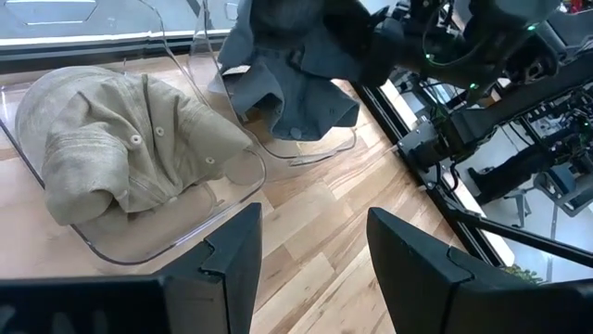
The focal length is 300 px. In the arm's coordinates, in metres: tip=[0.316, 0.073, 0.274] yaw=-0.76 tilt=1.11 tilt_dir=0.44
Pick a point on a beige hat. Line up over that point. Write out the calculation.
Beige hat: pixel (124, 140)
Going straight down, the gripper lands at: (144, 325)
Error right in the image ≈ -0.076 m
Error up in the image ≈ 0.126 m
Image right, in the arm's axes = (cos(yaw), sin(yaw)) = (cos(-0.76), sin(-0.76)) = (0.725, -0.689)
Image up, in the arm's axes = (-sin(yaw), cos(yaw)) = (0.689, 0.725)
Move = error right * image right + error up * image up = -0.076 * (0.725, -0.689) + 0.126 * (0.689, 0.725) = (0.032, 0.144) m
Target = tip + move = (0.316, 0.073) + (0.032, 0.144) = (0.348, 0.217) m
Length of the move = sqrt(0.032^2 + 0.144^2) = 0.148 m
Lined up to begin with (within 0.02 m)? 0.148 >= 0.02, so no
